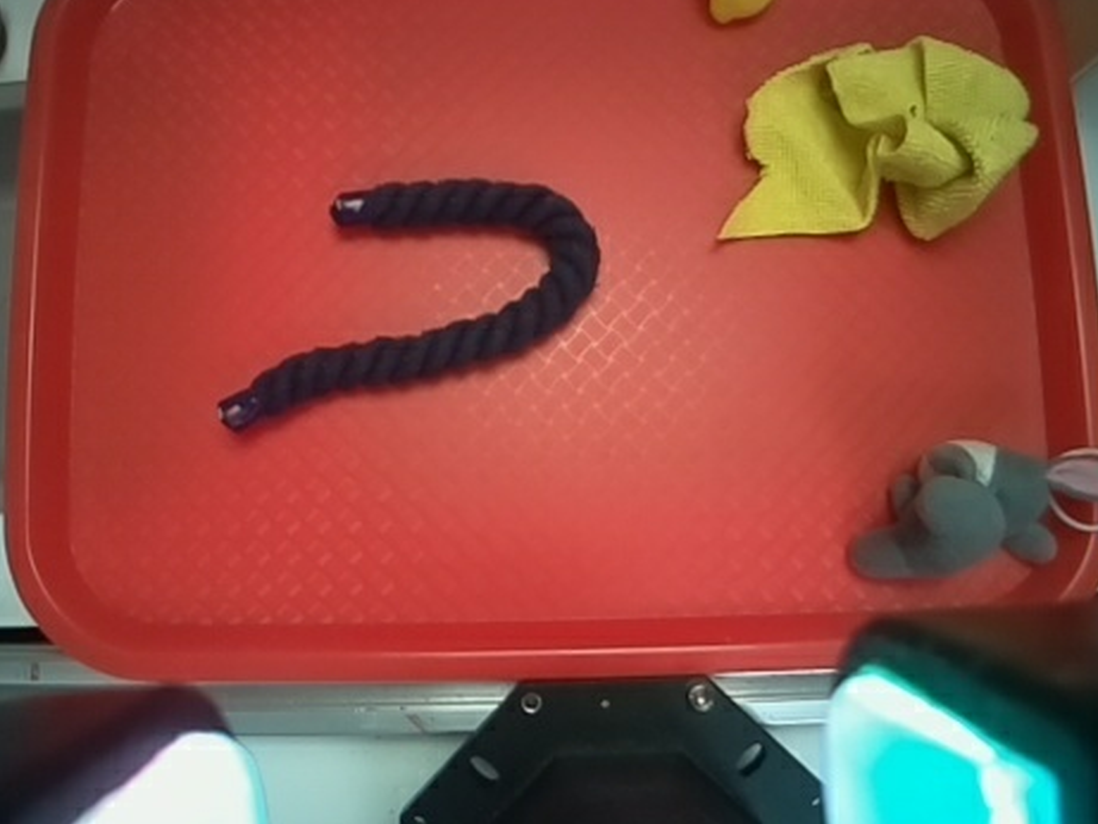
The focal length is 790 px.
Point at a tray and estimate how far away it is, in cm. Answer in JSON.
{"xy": [544, 517], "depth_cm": 29.4}
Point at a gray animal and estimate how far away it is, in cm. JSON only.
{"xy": [963, 513], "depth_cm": 25.0}
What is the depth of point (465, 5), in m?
0.307
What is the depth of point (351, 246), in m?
0.299
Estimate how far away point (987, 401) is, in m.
0.303
